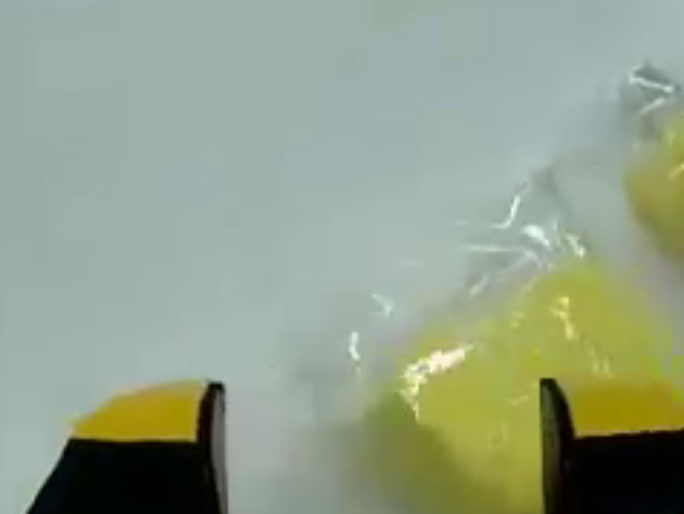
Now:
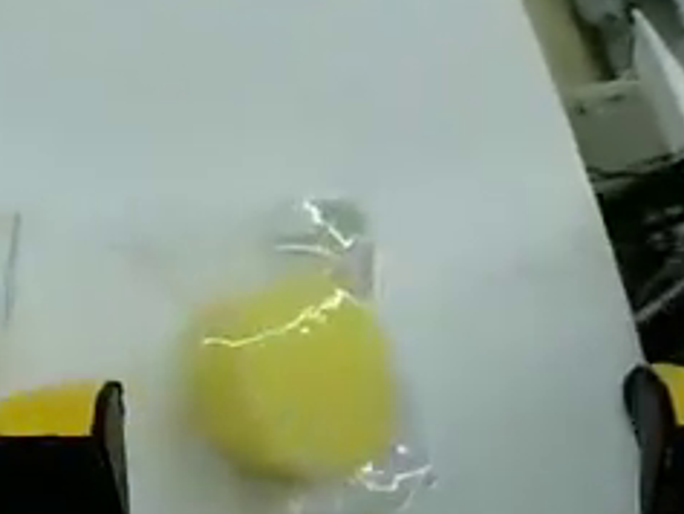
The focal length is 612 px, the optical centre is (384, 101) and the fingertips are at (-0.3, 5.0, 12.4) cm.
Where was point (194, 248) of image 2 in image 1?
[588, 153]
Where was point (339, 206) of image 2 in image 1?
[646, 71]
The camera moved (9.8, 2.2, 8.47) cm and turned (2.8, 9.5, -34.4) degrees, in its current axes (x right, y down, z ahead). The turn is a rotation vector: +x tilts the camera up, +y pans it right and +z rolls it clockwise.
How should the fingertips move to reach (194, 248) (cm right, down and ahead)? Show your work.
Same point in image 1: (588, 153)
Lens distortion: too large to triangulate
Depth ~ 23.1 cm
Right of the camera ~ -7.6 cm
Down from the camera ~ 5.9 cm
Offset = (right, down, depth) - fingertips = (-7.6, 5.9, 23.1) - (-0.3, 5.0, 12.4) = (-7.3, 0.9, 10.7) cm
Between the fingers? no
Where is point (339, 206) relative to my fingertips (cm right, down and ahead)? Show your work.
Same point in image 1: (646, 71)
Lens distortion: too large to triangulate
Depth ~ 31.4 cm
Right of the camera = (x - centre x) * depth / focal length = (339 - 384) * 31.4 / 612 = -2.3 cm
Down from the camera = (y - centre y) * depth / focal length = (206 - 101) * 31.4 / 612 = 5.4 cm
Offset = (right, down, depth) - fingertips = (-2.3, 5.4, 31.4) - (-0.3, 5.0, 12.4) = (-2.0, 0.4, 19.0) cm
Between the fingers? no
